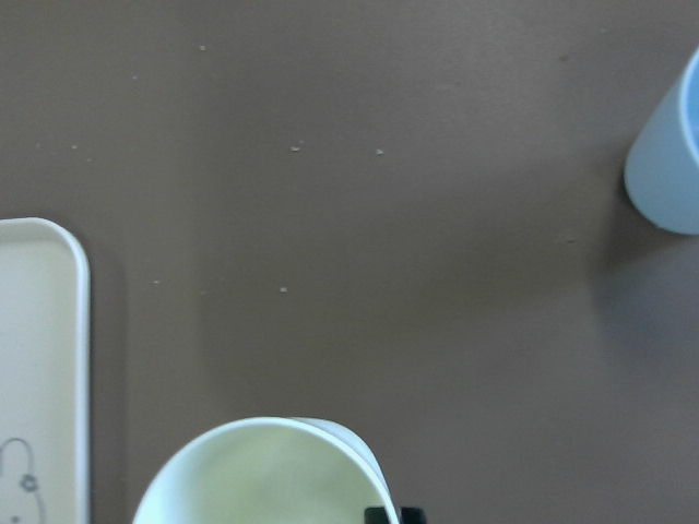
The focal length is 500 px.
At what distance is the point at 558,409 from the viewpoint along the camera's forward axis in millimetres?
239

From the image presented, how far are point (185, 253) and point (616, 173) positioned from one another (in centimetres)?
22.8

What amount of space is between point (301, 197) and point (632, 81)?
6.99 inches

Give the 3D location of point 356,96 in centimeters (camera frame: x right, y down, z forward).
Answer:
(0.3, -8.9, 27.4)

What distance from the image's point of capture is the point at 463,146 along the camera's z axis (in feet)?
0.858

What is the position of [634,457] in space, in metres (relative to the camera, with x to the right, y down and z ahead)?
(0.130, 0.091, 0.232)

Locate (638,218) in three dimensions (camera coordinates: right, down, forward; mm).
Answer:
(139, -20, 243)

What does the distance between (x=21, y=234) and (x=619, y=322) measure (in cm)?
32.6

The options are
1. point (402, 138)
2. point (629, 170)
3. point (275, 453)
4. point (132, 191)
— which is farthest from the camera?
point (132, 191)

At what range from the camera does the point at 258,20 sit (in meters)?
0.289

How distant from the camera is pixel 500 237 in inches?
9.96

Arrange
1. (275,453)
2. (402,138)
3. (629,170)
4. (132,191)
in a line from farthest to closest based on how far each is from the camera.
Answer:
(132,191), (402,138), (629,170), (275,453)

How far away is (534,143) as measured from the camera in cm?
25.6

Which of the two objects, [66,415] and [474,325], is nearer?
[474,325]

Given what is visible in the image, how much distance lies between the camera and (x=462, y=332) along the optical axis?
0.250m

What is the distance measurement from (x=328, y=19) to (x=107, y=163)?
15.1 centimetres

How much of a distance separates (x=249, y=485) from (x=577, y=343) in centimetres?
16.2

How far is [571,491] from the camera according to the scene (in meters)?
0.234

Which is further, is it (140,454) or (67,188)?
(67,188)

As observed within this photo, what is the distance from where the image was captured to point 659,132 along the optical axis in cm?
19.0

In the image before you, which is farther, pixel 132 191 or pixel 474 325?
pixel 132 191

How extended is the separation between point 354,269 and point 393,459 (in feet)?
0.316

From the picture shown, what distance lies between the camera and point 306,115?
0.277 meters
